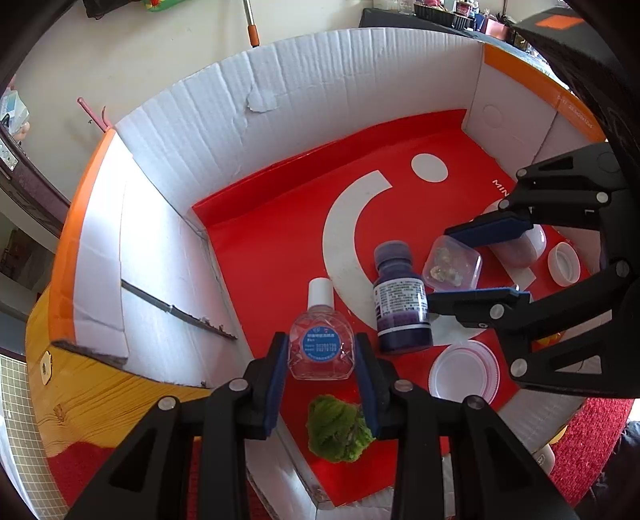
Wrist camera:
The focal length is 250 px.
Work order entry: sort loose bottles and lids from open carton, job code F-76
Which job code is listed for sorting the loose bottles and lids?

F-76

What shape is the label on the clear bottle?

Round

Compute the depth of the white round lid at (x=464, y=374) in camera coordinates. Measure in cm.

Around 12.3 cm.

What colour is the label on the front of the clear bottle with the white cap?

The label is blue.

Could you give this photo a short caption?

Black robot grippers reach into an open box holding small bottles, lids and a crumpled green item.

